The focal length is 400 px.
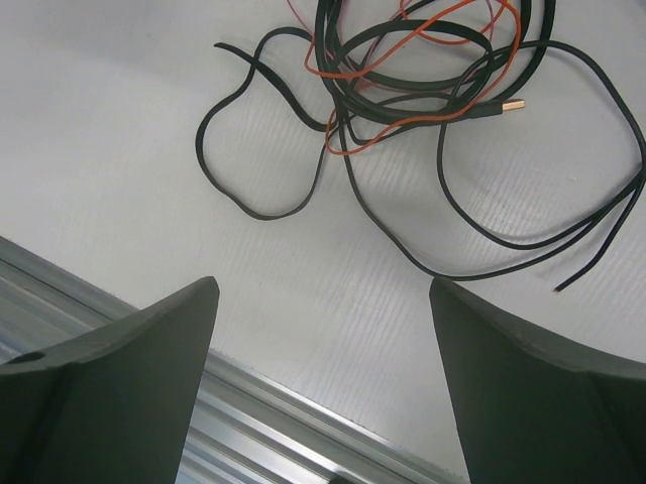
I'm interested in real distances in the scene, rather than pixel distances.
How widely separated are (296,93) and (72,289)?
0.265m

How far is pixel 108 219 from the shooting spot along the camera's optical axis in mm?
325

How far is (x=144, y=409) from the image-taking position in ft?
0.300

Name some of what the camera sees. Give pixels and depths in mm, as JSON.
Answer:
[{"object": "brass-coloured plug", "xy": [512, 104], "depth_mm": 235}]

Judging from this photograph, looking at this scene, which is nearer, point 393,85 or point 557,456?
point 557,456

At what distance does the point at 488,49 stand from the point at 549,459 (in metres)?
0.225

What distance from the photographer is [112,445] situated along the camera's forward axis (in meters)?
0.078

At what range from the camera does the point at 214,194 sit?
0.301 meters

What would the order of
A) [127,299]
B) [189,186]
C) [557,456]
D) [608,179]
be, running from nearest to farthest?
[557,456], [608,179], [189,186], [127,299]

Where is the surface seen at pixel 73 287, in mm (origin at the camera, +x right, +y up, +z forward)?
(-228, -44, 346)

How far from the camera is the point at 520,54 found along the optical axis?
238 mm

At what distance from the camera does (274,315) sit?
0.999ft

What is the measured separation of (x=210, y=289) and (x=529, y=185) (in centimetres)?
20.6

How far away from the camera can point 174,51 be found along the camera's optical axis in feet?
0.955

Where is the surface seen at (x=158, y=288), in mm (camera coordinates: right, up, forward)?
(-140, -41, 325)

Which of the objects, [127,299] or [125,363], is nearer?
[125,363]

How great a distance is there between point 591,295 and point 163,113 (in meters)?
0.328

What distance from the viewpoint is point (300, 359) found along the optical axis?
0.305 meters
